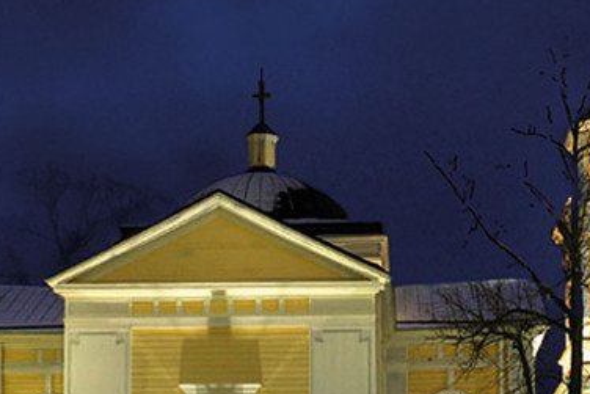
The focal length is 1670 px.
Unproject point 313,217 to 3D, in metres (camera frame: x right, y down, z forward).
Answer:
(0.49, 0.56, 45.67)

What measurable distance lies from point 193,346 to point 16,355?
19.5ft

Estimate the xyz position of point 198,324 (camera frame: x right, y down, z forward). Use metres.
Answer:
(-2.11, 2.78, 36.75)

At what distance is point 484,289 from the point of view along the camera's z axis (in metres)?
40.0

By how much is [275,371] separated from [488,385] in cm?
583

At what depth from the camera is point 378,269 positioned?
3626 centimetres

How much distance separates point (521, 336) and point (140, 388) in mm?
8396

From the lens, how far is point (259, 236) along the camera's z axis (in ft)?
121

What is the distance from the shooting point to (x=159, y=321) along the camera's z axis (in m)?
36.9

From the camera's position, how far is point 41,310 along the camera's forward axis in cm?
4172

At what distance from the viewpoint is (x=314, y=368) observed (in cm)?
3631

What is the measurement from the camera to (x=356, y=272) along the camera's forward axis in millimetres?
36389

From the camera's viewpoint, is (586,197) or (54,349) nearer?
(586,197)

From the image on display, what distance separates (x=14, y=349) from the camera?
133ft

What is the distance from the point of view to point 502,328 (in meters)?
35.8

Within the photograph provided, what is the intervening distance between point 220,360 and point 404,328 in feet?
17.3

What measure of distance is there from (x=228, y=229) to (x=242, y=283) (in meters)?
1.24

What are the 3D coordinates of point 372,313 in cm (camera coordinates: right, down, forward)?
(169, 253, 3639)

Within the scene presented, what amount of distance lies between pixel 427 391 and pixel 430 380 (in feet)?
0.90
